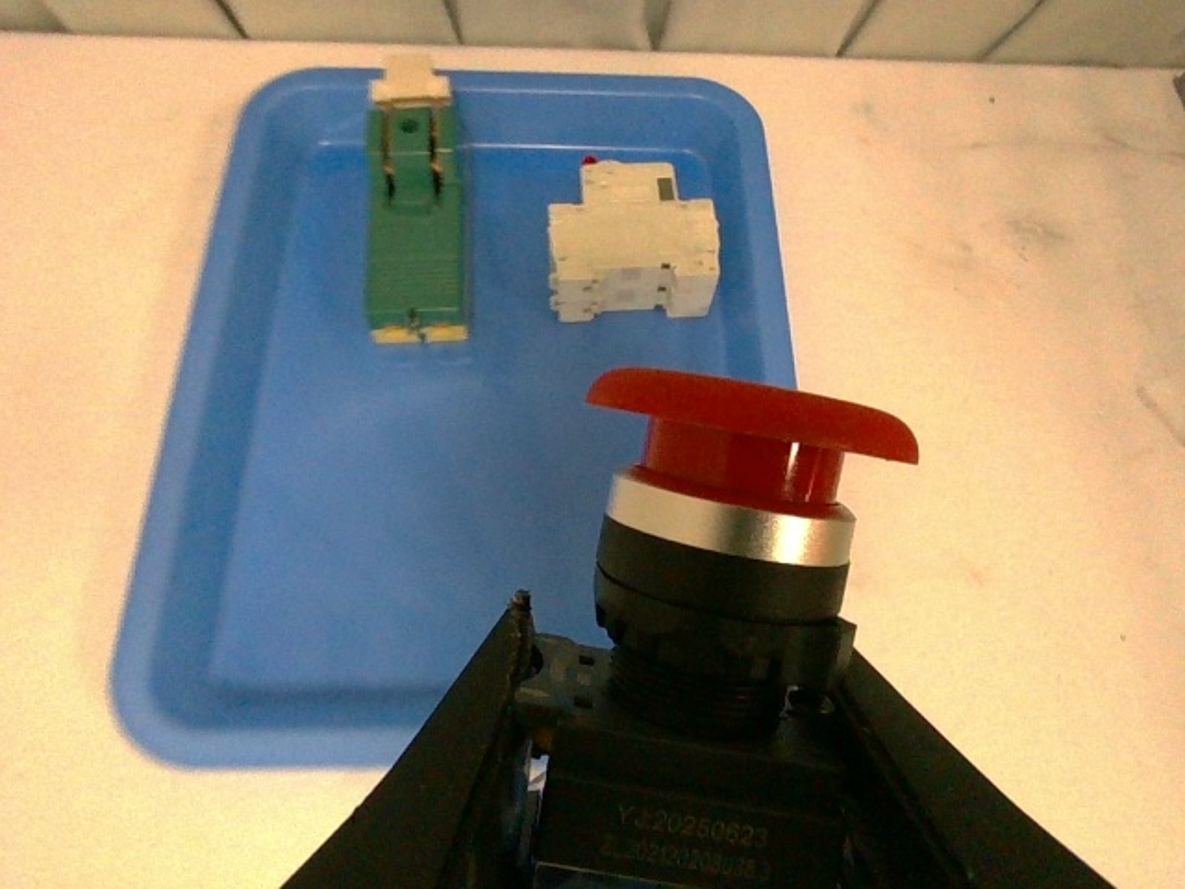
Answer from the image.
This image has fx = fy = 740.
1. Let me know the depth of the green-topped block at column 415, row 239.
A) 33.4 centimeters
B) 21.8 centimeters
A
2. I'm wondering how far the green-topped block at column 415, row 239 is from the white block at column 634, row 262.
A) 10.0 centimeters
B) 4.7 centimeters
A
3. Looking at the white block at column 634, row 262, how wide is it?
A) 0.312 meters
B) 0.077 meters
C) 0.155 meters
B
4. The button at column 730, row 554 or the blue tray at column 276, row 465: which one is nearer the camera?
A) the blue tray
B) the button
B
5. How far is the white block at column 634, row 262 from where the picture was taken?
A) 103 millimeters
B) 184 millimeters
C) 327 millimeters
C
